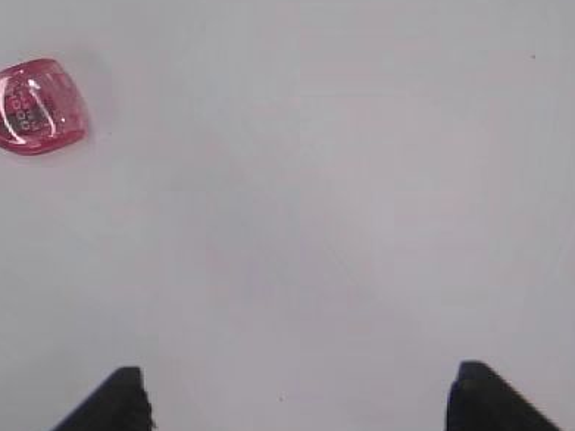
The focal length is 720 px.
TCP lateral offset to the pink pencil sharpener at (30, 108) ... left by 4.2 inches
